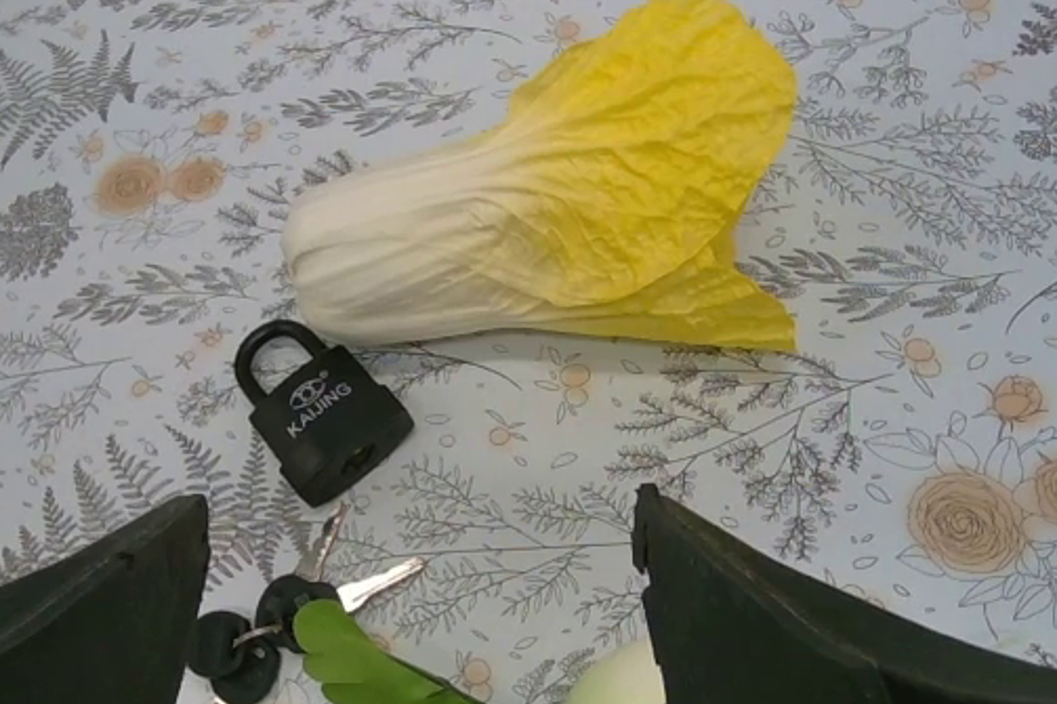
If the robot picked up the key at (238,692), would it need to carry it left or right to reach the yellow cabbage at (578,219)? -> Right
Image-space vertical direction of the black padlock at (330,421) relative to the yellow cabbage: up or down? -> Down
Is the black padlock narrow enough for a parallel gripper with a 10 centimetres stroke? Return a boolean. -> True
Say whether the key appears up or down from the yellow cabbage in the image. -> Down
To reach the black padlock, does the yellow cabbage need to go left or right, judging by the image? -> Left
